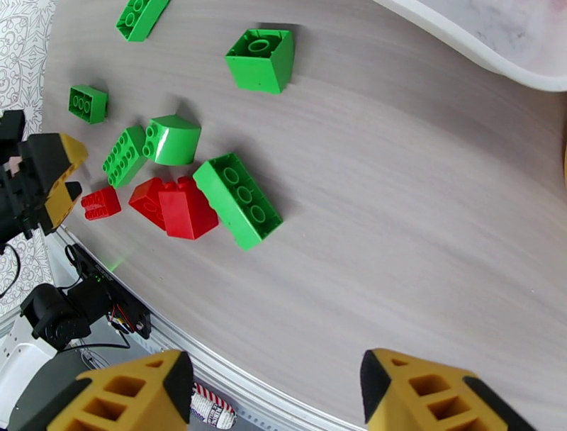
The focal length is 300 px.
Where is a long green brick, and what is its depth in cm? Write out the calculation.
Pixel: (243, 208)
Endpoints: (209, 160), (264, 238)
Size in pixels = √((264 − 209)² + (238 − 160)²) = 95 px
Physical size ≈ 6.3 cm
Depth = focal length × physical size ÷ size in pixels = 300 × 6.3 ÷ 95 = 19.9 cm
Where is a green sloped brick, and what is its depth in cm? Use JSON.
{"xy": [87, 101], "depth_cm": 24.4}
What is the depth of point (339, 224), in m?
0.20
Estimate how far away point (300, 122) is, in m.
0.18
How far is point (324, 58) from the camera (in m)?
0.16
